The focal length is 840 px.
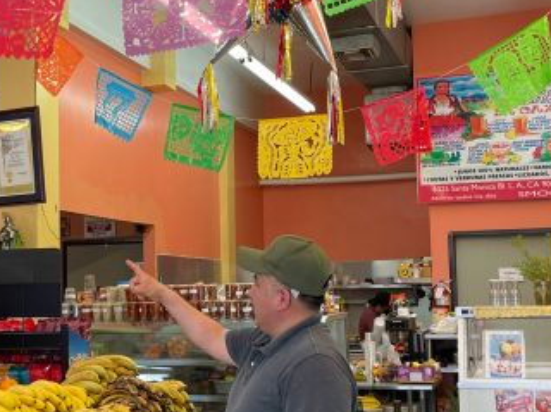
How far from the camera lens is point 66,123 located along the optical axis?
8.01m

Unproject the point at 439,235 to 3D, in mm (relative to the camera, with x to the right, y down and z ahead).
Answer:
(1970, 364, 10475)

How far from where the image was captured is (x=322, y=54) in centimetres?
751

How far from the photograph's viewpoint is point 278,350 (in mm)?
2526

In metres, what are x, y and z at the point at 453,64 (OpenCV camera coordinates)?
(2.14, -1.70, 10.62)

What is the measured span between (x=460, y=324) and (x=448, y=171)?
4771 mm

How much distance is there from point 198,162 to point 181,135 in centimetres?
30

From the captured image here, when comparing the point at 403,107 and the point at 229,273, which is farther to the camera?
the point at 229,273

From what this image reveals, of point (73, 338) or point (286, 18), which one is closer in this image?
point (73, 338)

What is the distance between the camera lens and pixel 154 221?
33.3 feet

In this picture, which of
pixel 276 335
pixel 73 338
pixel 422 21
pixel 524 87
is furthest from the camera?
pixel 422 21

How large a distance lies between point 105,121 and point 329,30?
348 cm

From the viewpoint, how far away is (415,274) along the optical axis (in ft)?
42.4

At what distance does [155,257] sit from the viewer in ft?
33.3

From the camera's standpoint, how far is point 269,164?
27.9ft

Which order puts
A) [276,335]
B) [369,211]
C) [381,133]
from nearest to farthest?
[276,335] → [381,133] → [369,211]

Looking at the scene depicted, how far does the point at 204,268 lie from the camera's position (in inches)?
442

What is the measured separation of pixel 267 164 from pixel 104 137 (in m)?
1.80

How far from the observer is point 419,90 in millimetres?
9018

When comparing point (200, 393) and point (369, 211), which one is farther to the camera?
point (369, 211)

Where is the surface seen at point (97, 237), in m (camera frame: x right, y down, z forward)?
(-2.37, 0.41, 11.01)

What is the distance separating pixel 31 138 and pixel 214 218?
539 centimetres

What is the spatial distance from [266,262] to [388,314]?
8923 millimetres
